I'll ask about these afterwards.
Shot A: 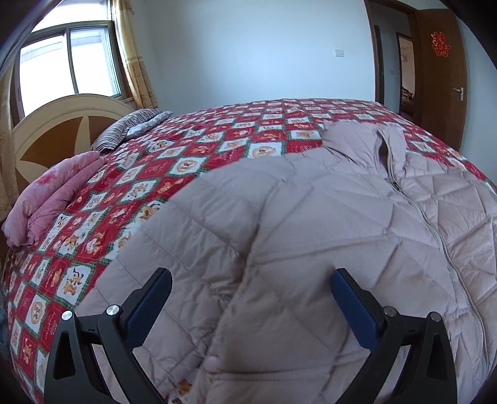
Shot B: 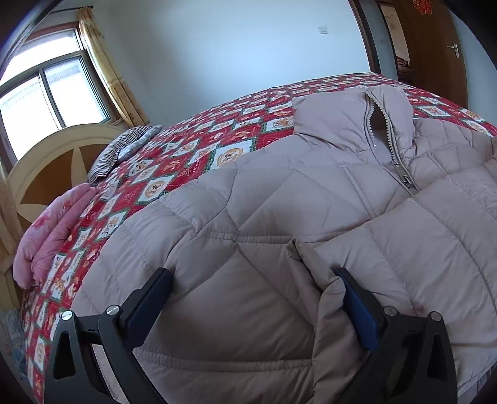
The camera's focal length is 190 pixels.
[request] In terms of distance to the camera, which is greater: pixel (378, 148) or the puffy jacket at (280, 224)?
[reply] pixel (378, 148)
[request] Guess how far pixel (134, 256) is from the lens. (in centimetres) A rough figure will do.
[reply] 13 cm
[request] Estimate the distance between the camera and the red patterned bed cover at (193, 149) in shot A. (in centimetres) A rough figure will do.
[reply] 52 cm
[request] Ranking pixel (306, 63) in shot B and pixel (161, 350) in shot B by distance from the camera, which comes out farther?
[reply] pixel (306, 63) in shot B
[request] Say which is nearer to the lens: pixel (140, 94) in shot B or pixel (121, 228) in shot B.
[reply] pixel (121, 228) in shot B
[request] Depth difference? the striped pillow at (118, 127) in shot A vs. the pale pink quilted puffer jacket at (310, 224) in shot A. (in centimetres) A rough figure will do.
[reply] 77 cm
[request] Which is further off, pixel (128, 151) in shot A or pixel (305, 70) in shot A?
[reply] pixel (305, 70) in shot A
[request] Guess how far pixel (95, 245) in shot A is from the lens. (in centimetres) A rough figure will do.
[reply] 26 cm
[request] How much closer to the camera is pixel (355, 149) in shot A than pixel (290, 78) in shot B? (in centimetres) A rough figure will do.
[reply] 129 cm
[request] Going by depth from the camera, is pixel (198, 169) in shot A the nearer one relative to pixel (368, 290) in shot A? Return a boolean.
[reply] false
